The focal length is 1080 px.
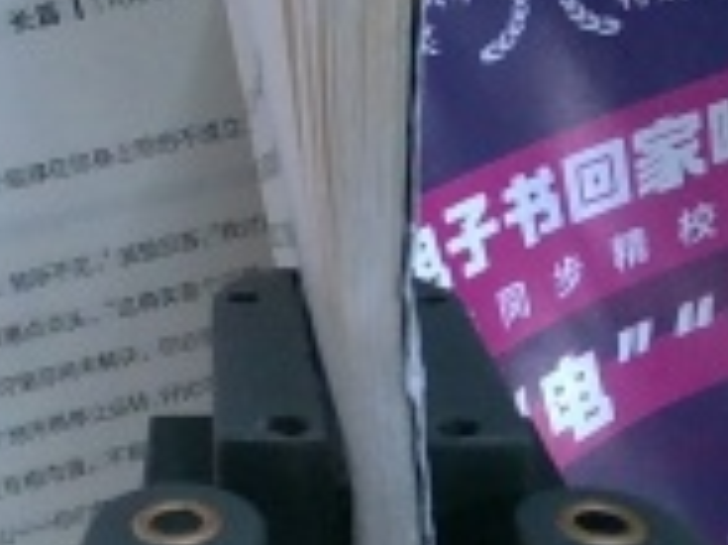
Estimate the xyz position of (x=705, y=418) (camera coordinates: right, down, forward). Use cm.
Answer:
(4.6, 2.0, 15.1)

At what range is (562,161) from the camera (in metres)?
0.145

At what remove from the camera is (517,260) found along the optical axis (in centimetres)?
14.1

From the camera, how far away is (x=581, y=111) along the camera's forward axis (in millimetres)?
145

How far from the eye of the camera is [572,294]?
14.4 cm

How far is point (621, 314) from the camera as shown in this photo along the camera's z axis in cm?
14.7

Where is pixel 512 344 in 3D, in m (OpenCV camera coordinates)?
(0.019, 0.010, 0.141)

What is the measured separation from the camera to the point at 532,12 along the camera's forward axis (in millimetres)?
142

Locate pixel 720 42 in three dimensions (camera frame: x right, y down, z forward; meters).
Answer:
(0.045, -0.029, 0.147)

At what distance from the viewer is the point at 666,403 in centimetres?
15.0

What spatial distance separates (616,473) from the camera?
0.491 feet

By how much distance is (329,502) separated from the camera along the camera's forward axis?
8.0cm
